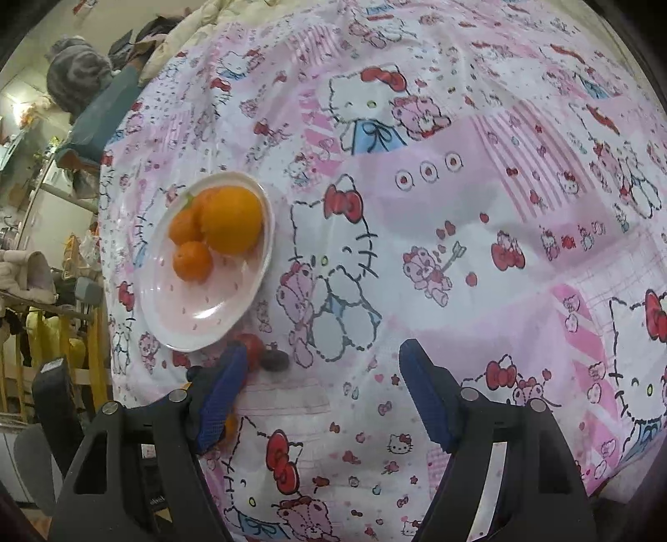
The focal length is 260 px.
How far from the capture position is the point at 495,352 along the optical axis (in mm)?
133

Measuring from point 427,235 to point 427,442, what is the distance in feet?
0.49

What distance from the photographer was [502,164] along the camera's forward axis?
154 mm

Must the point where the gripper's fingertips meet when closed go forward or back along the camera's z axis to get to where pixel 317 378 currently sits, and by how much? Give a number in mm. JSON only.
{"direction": "forward", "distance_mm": 51}

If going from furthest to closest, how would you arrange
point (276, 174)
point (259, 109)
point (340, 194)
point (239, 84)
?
point (239, 84) → point (259, 109) → point (276, 174) → point (340, 194)

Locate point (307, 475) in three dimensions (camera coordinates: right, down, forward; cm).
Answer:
(-1.1, 13.9, 14.2)

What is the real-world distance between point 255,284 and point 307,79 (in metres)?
0.28

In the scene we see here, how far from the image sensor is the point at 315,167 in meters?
0.22

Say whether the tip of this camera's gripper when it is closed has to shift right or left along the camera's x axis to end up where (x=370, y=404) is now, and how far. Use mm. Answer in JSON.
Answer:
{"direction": "right", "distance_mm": 29}

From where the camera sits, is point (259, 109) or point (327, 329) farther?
point (259, 109)

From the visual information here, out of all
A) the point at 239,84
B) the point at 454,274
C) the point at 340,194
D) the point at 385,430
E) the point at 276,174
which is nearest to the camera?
the point at 385,430

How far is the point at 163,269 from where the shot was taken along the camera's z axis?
0.28 m

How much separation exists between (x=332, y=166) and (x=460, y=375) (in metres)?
0.19

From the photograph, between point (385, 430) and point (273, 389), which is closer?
point (385, 430)

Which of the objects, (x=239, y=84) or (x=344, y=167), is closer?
(x=344, y=167)

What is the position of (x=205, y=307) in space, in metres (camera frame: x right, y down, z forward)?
(-0.123, 0.030, 0.247)

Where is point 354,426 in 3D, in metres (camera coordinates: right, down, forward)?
(0.020, 0.096, 0.146)

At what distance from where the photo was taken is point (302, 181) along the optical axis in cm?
22.1

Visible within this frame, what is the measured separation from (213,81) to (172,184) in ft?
0.65

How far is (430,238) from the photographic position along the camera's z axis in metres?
0.18

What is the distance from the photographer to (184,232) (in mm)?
252

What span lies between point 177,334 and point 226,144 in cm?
23.5

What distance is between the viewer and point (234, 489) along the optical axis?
0.17 m

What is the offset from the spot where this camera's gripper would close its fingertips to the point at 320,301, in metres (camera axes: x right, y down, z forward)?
(-0.003, -0.020, 0.054)

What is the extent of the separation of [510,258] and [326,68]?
313 millimetres

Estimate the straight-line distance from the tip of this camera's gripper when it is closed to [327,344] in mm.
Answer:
52

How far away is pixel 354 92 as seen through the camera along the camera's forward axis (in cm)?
21.2
